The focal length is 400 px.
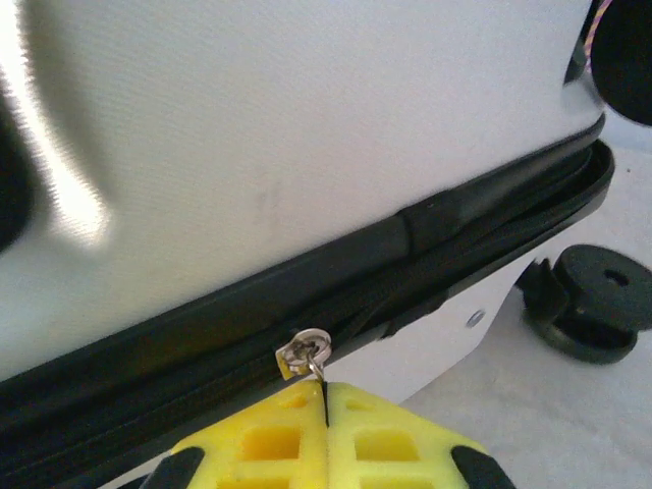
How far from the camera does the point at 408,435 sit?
0.069m

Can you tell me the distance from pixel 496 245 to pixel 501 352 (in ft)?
0.407

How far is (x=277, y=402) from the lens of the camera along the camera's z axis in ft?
0.249

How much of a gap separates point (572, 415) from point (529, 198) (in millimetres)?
134

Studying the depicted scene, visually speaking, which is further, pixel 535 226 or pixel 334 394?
pixel 535 226

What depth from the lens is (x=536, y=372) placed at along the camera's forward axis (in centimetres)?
22.0

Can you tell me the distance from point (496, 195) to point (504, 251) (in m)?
0.021

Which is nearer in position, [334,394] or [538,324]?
[334,394]

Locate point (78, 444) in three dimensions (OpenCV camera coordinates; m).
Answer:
(-0.048, 0.039, 0.079)

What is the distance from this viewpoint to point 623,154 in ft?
1.266

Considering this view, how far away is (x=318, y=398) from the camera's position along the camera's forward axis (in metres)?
0.077

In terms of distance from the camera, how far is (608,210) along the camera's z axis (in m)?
0.324

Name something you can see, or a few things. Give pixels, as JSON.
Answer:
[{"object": "wheel", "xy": [591, 301]}]

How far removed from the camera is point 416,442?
65 millimetres

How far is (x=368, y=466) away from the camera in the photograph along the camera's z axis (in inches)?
2.26

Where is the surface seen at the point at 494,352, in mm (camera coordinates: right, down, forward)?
(100, 62, 229)

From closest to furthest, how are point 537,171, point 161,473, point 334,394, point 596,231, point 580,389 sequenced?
point 161,473 < point 334,394 < point 537,171 < point 580,389 < point 596,231
